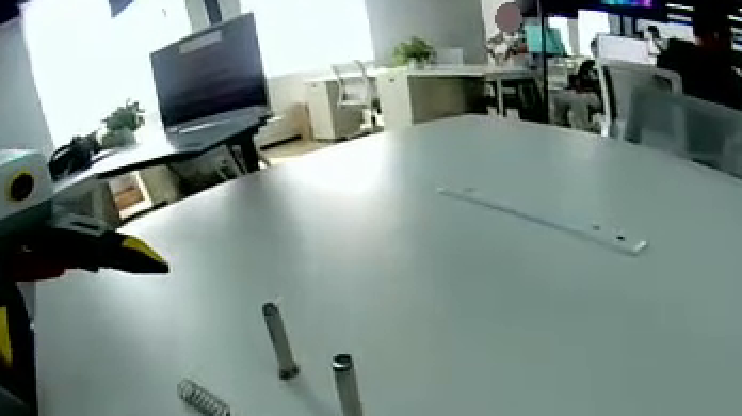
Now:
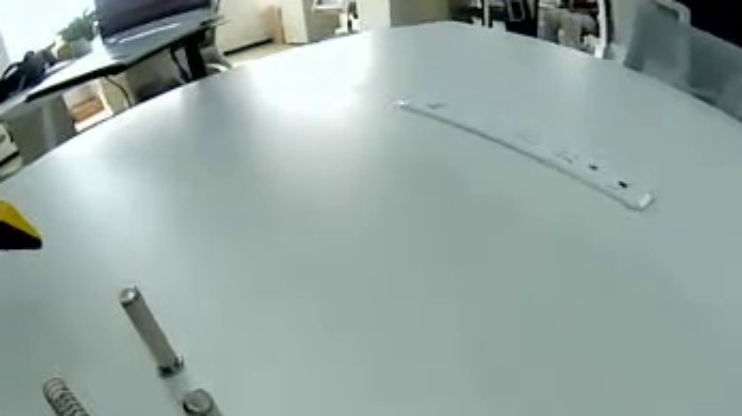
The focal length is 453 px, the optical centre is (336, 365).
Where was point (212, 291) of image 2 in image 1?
[313, 324]
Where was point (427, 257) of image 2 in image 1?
[475, 297]
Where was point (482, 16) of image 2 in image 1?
[497, 104]
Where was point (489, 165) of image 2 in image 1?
[515, 233]
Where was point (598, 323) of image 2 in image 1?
[605, 331]
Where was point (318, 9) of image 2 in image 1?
[343, 105]
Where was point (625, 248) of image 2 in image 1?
[624, 282]
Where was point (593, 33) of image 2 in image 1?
[599, 111]
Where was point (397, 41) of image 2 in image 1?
[427, 137]
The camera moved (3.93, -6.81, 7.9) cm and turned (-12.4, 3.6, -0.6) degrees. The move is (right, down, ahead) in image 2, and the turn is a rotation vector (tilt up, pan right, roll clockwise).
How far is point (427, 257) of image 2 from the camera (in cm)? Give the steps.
Same point in image 1: (475, 297)
Lens distortion: small
Without the rotation = (475, 297) rotated by (12.4, -3.6, 0.6) degrees = (453, 195)
Parallax in y = 195 - 257 = -62 px
Pixels from centre = 195 - 365 = -170 px
Depth = (focal length * move down - pixels from centre * move ahead) / parallax = (453 * (-6.81) - (-170) * 7.9) / (-62) = (-3084.93 - (-1343)) / (-62) = -1741.93 / (-62) = 28.1 cm
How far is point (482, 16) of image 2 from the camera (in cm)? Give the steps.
Same point in image 1: (497, 104)
Lens distortion: too large to triangulate
Depth ~ 309.1 cm
